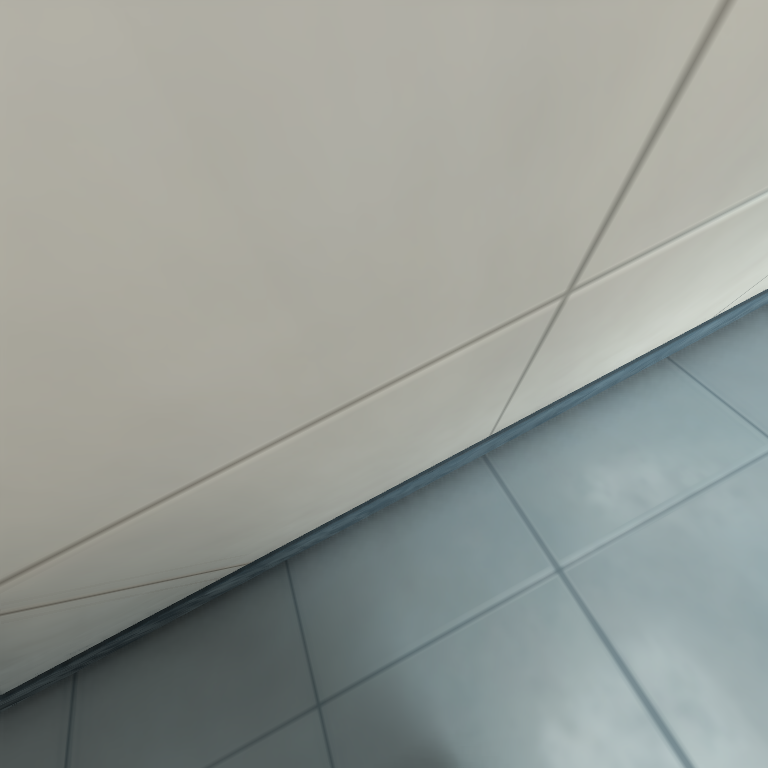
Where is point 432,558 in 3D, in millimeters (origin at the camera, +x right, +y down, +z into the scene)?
(60, 214, 336)

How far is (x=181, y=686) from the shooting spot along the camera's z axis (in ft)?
1.067

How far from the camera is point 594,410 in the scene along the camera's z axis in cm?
37.8

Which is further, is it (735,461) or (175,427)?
(735,461)

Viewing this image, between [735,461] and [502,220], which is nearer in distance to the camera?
[502,220]

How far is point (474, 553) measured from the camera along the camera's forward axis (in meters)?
0.330

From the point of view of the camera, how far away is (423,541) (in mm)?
346

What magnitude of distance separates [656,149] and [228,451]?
16.3cm

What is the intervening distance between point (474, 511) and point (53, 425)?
378 millimetres

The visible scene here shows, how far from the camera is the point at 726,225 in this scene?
0.439 feet

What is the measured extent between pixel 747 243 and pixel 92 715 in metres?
0.767

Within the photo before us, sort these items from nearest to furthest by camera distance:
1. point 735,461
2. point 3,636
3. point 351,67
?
1. point 351,67
2. point 3,636
3. point 735,461

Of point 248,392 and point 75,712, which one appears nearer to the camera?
point 248,392

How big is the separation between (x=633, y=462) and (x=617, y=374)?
0.383 feet

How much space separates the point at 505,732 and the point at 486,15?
1.505 ft

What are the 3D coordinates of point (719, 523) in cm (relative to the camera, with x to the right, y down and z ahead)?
(36.9, 15.3, 30.1)

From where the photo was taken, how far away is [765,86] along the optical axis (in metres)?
0.074

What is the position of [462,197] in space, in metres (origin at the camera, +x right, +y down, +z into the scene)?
(0.018, -0.042, 0.061)

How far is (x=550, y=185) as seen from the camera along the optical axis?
69 mm

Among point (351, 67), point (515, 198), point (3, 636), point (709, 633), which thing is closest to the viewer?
point (351, 67)

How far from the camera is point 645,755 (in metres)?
0.242

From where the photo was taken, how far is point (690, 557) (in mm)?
293

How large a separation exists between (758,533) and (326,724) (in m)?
0.501
